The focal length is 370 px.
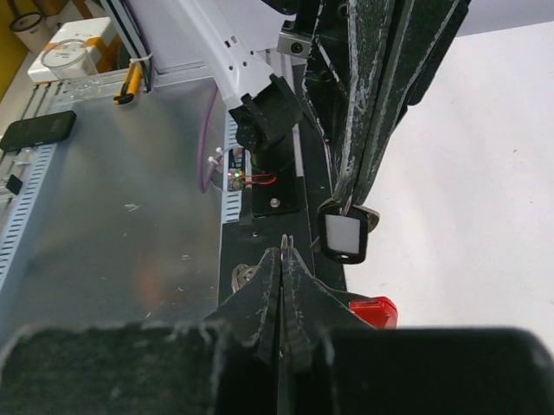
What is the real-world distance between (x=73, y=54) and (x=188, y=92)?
1.995 feet

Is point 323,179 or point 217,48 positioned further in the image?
point 323,179

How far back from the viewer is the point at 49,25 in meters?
2.434

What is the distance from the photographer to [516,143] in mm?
540

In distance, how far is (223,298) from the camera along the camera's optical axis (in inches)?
18.88

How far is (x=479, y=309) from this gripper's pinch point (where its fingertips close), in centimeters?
36.9

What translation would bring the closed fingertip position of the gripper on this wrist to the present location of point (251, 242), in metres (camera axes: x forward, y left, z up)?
(0.369, 0.037, -0.030)

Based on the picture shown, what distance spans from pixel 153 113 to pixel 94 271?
1.083ft

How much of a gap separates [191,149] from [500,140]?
1.617 feet

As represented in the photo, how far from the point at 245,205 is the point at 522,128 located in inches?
17.10

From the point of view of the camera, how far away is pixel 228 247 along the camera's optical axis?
522 mm

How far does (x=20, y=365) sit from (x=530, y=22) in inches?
37.65

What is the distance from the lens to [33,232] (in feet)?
1.990

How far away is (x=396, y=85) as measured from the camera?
5.18 inches

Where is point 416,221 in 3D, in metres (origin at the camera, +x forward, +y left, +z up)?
(0.496, -0.188, -0.019)

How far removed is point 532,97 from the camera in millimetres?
585

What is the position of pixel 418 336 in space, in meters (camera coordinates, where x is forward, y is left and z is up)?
(0.032, -0.012, -0.011)

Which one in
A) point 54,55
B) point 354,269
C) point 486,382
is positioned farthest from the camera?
point 54,55

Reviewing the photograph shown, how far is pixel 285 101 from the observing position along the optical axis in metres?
0.494

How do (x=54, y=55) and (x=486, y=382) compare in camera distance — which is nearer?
(x=486, y=382)

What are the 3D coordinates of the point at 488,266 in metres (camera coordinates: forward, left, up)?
(0.445, -0.258, -0.072)

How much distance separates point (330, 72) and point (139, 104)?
0.666 m

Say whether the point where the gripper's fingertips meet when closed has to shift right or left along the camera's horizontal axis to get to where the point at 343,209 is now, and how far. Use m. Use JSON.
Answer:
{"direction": "right", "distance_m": 0.023}

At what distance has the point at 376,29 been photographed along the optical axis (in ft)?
0.430

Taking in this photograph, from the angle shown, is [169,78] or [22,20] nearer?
[169,78]

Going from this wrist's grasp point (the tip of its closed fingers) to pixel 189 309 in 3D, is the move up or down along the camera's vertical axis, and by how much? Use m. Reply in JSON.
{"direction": "down", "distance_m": 0.113}

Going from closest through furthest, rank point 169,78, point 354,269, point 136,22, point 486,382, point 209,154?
point 486,382, point 354,269, point 209,154, point 136,22, point 169,78
